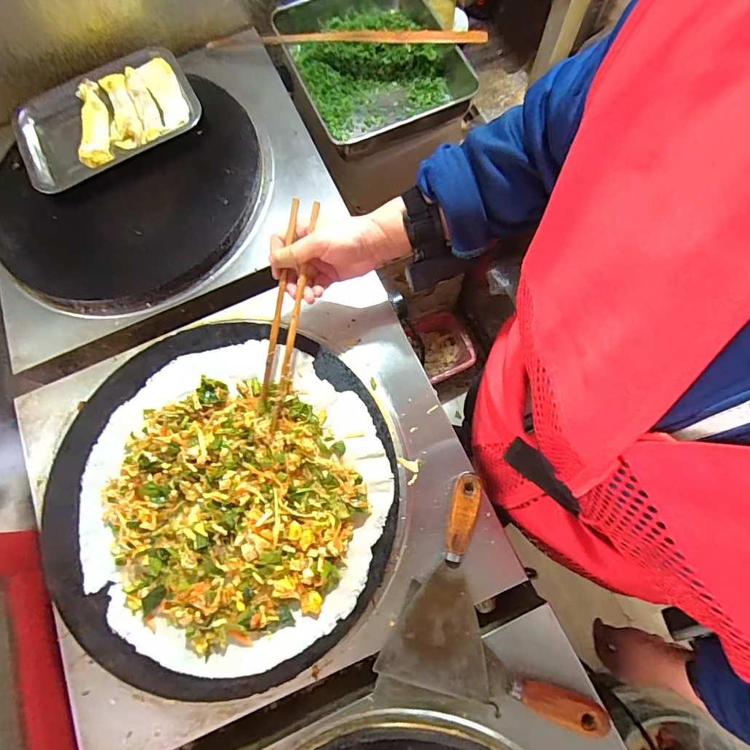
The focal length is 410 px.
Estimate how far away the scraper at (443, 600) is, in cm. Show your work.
Edge pixels: (467, 473), (477, 702)
Real span ≈ 23.9 cm
Apparent span = √((477 − 467)² + (702 − 473)²) = 229 px
Distance from the camera = focal length × real span / apparent span = 410 × 23.9 / 229 = 42.8 cm
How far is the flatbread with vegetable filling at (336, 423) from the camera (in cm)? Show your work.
Edge pixels: (251, 339), (251, 676)
Real span ≈ 36.2 cm
Apparent span = 676 − 339 = 337 px
Distance from the camera = focal length × real span / apparent span = 410 × 36.2 / 337 = 44.0 cm
